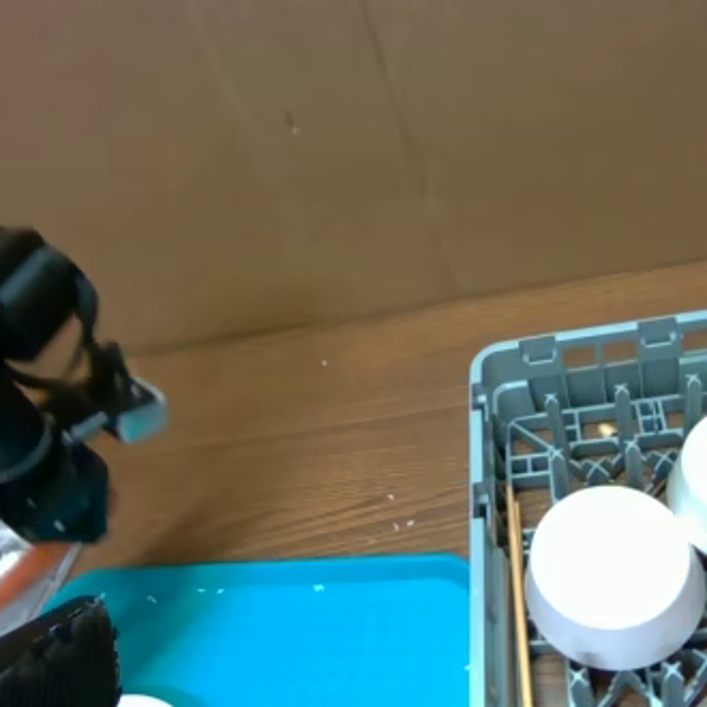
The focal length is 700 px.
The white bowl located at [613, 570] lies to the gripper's right.
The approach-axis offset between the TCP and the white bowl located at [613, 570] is 10.5 inches.
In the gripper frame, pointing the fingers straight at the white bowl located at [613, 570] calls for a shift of 4.0 inches right and 8.2 inches down.
